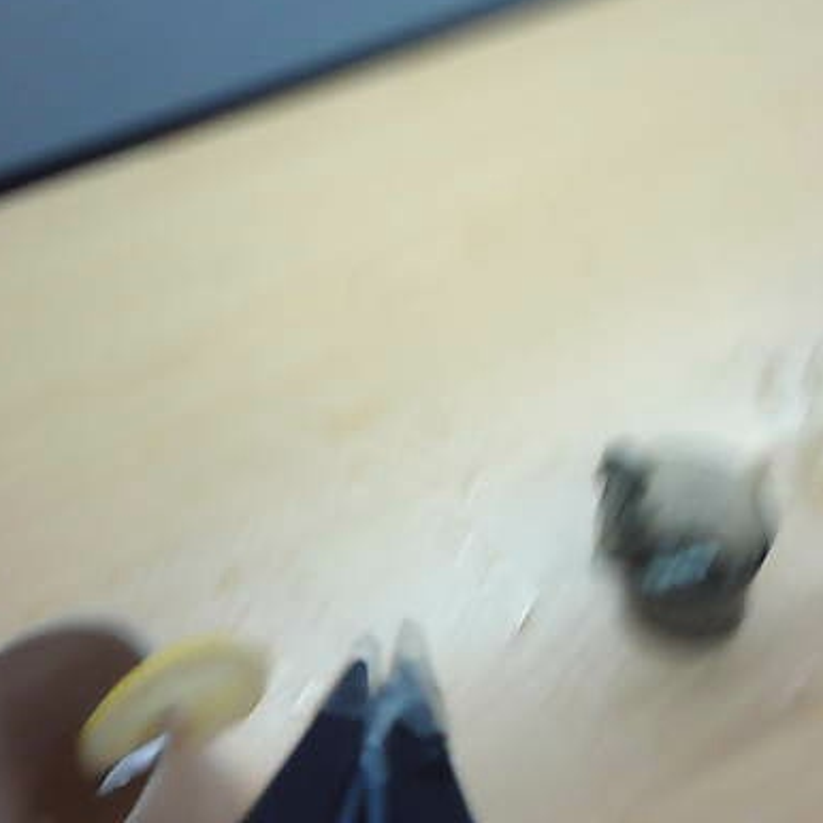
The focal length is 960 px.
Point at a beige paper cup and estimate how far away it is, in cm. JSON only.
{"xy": [1, 764], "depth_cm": 30.5}
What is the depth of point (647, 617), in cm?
38.6
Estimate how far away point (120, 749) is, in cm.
28.4
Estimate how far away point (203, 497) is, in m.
0.453
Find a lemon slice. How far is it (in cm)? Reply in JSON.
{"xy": [190, 689], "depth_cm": 29.4}
